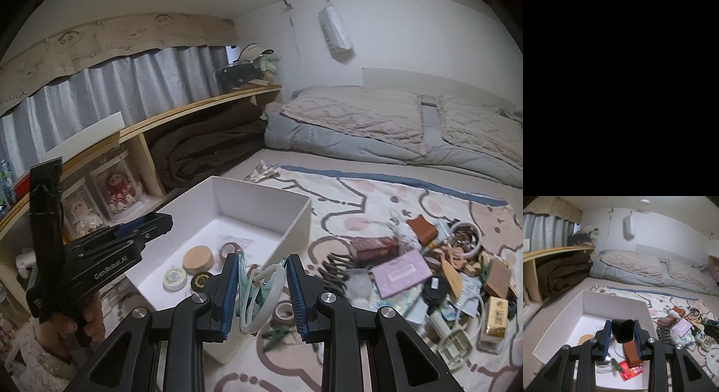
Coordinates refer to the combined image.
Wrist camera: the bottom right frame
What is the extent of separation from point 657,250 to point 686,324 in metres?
1.16

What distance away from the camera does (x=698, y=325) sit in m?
0.33

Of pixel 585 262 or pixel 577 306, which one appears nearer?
pixel 577 306

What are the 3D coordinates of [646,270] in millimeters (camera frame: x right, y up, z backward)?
(260, 247, -921)

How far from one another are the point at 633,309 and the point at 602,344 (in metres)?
0.32

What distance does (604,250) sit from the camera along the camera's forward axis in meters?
1.19

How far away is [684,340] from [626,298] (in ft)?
1.00

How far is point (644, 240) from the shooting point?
1124 mm

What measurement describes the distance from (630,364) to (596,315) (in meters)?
0.26

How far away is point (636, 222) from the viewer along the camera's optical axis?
3.275ft

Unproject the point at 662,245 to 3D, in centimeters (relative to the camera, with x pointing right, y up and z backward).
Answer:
(59.6, 71.0, -113.0)

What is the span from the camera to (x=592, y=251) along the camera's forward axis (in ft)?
3.94

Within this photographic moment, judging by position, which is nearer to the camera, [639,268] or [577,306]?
[577,306]

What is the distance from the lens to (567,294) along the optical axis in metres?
0.55

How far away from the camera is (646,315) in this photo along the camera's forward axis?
1.065 ft

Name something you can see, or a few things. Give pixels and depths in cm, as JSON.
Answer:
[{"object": "white box", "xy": [585, 301], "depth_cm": 38.1}, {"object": "tan leather strap", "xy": [631, 352], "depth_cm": 24.8}, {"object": "red printed packet", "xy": [631, 371], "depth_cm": 19.9}, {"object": "small green clip", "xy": [616, 363], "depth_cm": 21.1}]

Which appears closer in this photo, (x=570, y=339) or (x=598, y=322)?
(x=570, y=339)

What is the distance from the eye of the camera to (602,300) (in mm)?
375
